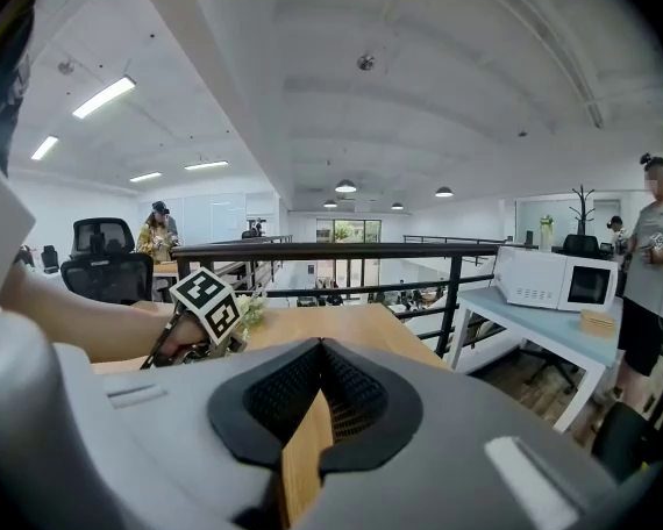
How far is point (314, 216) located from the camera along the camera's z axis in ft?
23.731

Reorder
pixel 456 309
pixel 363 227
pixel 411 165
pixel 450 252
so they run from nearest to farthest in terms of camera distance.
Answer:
1. pixel 450 252
2. pixel 456 309
3. pixel 411 165
4. pixel 363 227

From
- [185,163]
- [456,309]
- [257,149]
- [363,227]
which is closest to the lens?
[456,309]

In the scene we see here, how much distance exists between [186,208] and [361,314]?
6.211m

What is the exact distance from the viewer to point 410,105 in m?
2.586

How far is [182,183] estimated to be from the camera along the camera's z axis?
4234 mm

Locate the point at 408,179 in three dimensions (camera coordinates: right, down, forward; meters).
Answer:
(3.028, -3.290, 6.124)

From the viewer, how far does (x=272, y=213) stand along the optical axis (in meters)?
5.193

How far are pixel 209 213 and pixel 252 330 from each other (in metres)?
5.607

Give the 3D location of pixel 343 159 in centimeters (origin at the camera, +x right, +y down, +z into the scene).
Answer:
(40.7, -331.3, 502.3)

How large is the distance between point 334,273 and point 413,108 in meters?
7.053

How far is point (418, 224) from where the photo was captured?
23.636 ft

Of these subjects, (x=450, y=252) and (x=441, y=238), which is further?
(x=441, y=238)

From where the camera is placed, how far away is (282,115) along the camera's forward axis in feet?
9.621

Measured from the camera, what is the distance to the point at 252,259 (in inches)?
31.10

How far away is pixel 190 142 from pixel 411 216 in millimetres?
8528

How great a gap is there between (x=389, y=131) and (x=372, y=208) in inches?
150.94

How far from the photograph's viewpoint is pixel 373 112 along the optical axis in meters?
2.914

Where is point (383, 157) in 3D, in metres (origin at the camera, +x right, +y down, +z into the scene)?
(1.638, -3.330, 4.845)

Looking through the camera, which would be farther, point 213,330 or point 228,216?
point 228,216

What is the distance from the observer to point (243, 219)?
15.931 ft

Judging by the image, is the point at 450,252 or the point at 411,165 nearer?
the point at 450,252

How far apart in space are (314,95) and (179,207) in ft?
16.472
